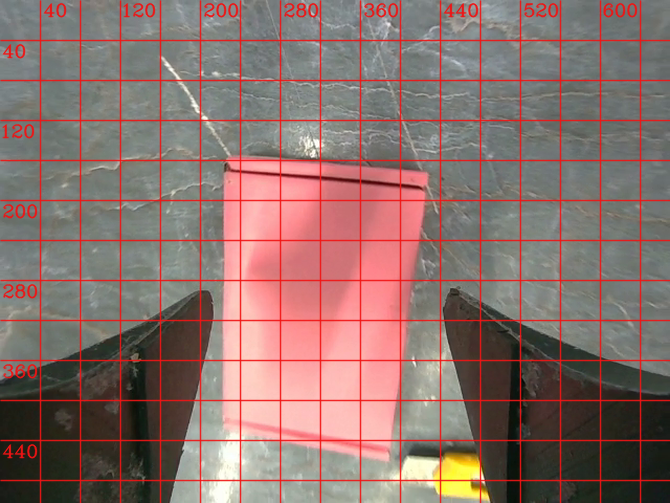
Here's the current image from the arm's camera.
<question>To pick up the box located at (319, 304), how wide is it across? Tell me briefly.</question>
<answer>Around 7.9 cm across.</answer>
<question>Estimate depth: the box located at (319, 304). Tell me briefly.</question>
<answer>The depth is 17.2 cm.</answer>
